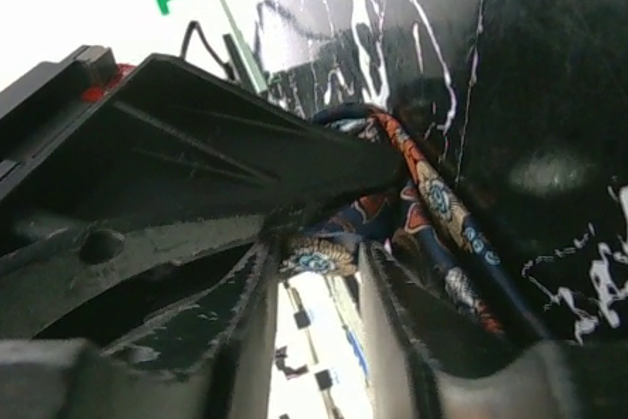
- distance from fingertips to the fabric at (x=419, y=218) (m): 0.03
